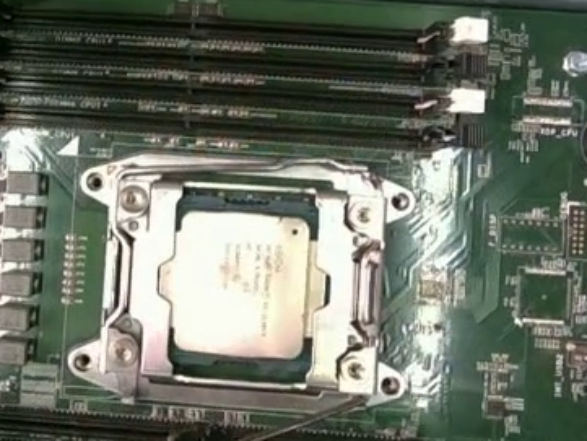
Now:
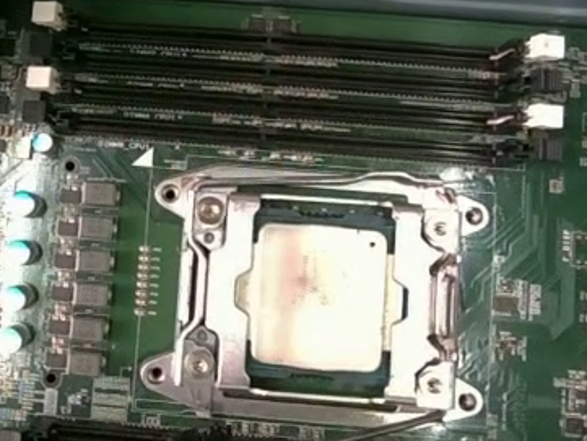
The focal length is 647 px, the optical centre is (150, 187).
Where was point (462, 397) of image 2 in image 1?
[385, 381]
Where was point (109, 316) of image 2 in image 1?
[36, 305]
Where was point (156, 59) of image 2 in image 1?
[81, 46]
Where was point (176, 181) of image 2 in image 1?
[101, 169]
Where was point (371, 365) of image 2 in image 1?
[293, 351]
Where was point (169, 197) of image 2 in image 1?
[95, 185]
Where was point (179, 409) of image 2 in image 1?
[106, 395]
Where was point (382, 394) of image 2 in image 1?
[304, 380]
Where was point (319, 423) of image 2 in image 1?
[243, 408]
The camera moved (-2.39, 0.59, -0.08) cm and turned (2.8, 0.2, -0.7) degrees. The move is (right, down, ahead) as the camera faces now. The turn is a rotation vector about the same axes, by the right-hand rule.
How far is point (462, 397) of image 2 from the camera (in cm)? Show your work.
Same point in image 1: (385, 381)
Lens distortion: small
Corrected for the turn = (385, 381) rotated by (-2.8, -0.2, 0.7) degrees = (384, 419)
Parallax in x = 384 - 462 = -78 px
Pixels from centre = 384 - 150 = 234 px
Depth = (focal length * move right - pixels from centre * move ahead) / parallax = (647 * (-2.39) - 234 * (-0.08)) / (-78) = (-1546.33 - (-18.72)) / (-78) = -1527.61 / (-78) = 19.6 cm
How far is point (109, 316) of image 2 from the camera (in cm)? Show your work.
Same point in image 1: (36, 305)
Lens distortion: small
Corrected for the turn = (36, 305) rotated by (-2.8, -0.2, 0.7) degrees = (31, 337)
Parallax in x = 31 - 109 = -78 px
Pixels from centre = 31 - 150 = -119 px
Depth = (focal length * move right - pixels from centre * move ahead) / parallax = (647 * (-2.39) - (-119) * (-0.08)) / (-78) = (-1546.33 - 9.52) / (-78) = -1555.85 / (-78) = 19.9 cm
